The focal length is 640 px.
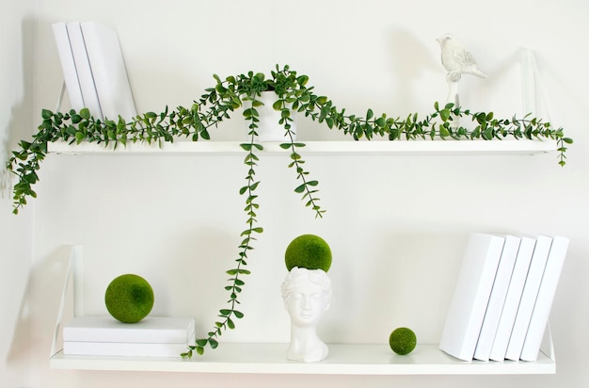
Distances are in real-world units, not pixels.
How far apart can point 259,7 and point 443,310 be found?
0.71 m

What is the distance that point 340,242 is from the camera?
1289 mm

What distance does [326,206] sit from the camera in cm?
128

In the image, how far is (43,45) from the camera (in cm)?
131

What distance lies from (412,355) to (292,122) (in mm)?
485

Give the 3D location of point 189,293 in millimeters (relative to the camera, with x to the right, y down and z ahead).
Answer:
(-213, 201, 1302)

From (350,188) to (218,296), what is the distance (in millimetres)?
343

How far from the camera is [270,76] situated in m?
1.30

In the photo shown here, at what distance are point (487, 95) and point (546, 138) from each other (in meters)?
0.17

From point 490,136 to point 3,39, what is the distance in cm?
91

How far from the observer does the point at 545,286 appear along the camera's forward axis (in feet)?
3.72

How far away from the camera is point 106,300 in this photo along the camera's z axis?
1.20 meters

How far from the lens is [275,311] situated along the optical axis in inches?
51.0

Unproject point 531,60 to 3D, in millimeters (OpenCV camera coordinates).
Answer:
(462, -260, 1254)

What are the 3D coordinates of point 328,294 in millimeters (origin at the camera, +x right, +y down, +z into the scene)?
(62, 180, 1154)

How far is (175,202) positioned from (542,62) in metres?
0.78

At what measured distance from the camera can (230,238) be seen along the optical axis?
1.30 metres

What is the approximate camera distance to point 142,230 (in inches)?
51.4
